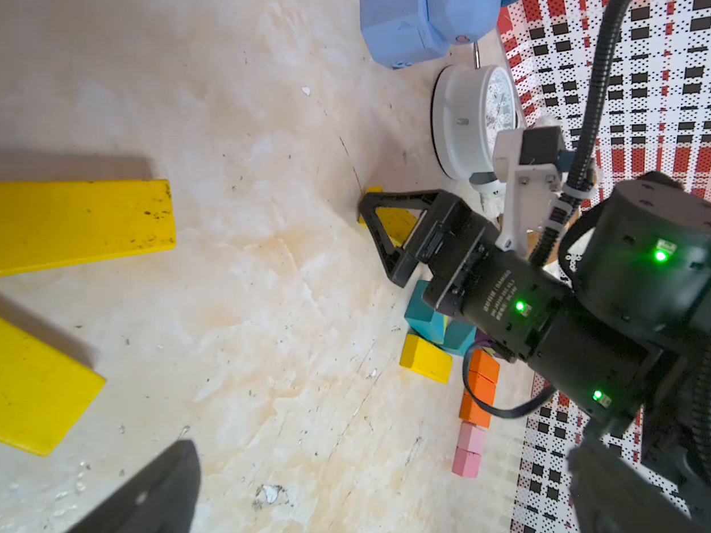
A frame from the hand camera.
Question: Suppose a coordinate system puts the teal block at 429,325 at a lower x than the yellow bar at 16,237. Toward which image side, right or left, does x increase?
Answer: Left.

Question: If you moved straight from the lens to each object at the same pace, which trip, to the teal block at 429,325 or the yellow bar, would be slower?
Answer: The teal block.

Question: Mirror the photo across its vertical centre line. From the yellow bar, which way is the teal block at 429,325 now, left or right?
Answer: Left.

Question: If the two objects were actually the same size, which would look smaller in the image, the yellow bar or the teal block at 429,325?
Answer: The teal block.

